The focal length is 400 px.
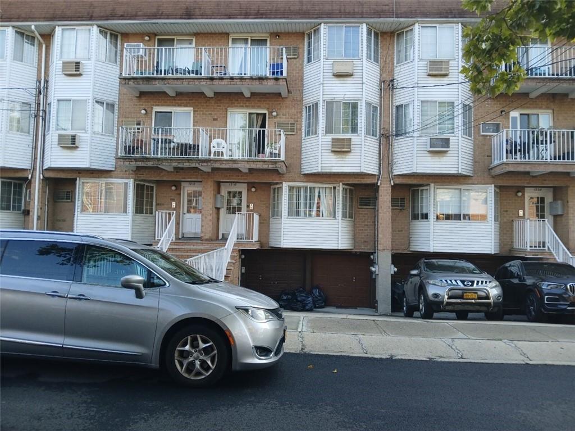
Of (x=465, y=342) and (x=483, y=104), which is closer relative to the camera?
(x=465, y=342)

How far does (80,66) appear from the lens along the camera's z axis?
586 inches

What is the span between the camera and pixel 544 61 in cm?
1440

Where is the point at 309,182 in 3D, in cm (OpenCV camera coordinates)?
(81, -125, 1492)

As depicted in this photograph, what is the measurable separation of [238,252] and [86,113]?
7.72 m

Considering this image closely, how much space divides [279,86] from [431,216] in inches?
286

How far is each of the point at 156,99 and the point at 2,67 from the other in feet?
18.8

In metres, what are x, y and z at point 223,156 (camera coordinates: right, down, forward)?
(-2.28, -2.08, 14.16)

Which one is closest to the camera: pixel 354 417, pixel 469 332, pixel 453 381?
pixel 354 417

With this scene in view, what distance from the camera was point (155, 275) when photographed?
15.4 ft

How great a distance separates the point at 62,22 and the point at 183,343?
50.4 ft

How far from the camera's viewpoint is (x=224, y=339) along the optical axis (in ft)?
14.5

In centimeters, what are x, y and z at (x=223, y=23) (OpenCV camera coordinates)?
(-236, -705, 1464)

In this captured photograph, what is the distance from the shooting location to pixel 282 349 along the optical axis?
493cm

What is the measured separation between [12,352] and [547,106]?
17.3m

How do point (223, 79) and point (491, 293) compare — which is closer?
point (491, 293)

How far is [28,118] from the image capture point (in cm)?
1523

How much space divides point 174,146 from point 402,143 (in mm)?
8194

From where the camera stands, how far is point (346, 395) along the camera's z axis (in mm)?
4387

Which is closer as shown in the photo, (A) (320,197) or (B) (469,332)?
(B) (469,332)

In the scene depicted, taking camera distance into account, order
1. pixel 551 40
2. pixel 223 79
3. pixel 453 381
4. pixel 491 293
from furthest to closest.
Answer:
pixel 223 79 > pixel 491 293 > pixel 551 40 > pixel 453 381

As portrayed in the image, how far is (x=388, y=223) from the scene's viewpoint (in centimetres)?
1455

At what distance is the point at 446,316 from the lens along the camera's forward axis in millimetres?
11555
